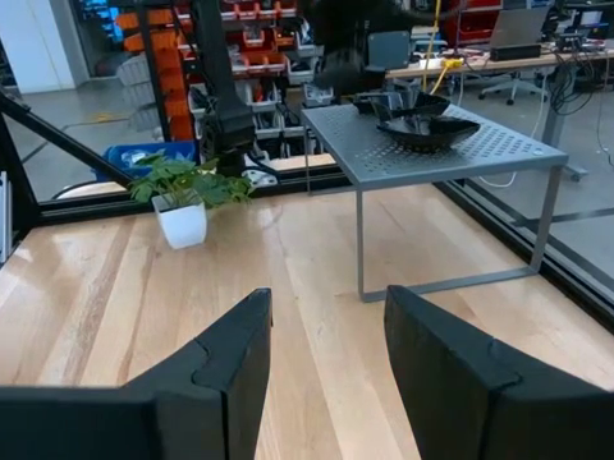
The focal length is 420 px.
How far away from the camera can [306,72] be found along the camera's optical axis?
2.17m

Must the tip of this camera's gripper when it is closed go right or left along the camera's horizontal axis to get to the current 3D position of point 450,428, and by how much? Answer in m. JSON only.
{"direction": "right", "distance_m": 0.020}

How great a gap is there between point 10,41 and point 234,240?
17.415 ft

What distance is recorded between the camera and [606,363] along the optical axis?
0.40 metres

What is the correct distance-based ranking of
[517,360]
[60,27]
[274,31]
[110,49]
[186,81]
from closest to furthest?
1. [517,360]
2. [274,31]
3. [186,81]
4. [60,27]
5. [110,49]

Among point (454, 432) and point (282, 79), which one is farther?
point (282, 79)

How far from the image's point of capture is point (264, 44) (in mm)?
2210

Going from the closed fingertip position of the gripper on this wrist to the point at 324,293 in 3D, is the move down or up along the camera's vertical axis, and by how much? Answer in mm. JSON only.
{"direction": "down", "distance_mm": 59}

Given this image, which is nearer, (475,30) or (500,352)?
(500,352)

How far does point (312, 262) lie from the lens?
56.9 centimetres

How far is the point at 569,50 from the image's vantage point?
2.46 m

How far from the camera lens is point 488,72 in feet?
7.64

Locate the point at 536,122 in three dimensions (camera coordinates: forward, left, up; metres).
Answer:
(3.524, -1.900, 0.897)

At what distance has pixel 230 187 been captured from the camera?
634mm

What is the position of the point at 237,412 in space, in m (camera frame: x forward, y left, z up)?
(0.065, 0.011, -0.029)

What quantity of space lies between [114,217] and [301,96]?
1772 mm

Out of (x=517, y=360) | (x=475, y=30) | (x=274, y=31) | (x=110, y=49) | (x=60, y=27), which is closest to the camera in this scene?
(x=517, y=360)

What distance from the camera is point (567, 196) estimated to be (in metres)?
2.58

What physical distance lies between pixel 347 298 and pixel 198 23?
0.47 meters

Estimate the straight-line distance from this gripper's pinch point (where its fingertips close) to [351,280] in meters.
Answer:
0.43

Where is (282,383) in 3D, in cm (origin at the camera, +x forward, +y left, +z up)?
(39.2, 2.4, -14.7)

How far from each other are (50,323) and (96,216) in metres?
0.28

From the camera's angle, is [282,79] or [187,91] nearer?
[282,79]

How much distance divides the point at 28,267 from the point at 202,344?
25.60 inches

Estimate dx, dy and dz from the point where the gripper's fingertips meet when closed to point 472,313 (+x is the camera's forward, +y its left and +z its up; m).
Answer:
(0.358, -0.178, -0.074)

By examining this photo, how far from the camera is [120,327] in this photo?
1.535ft

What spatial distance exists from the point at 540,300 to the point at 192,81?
2396 mm
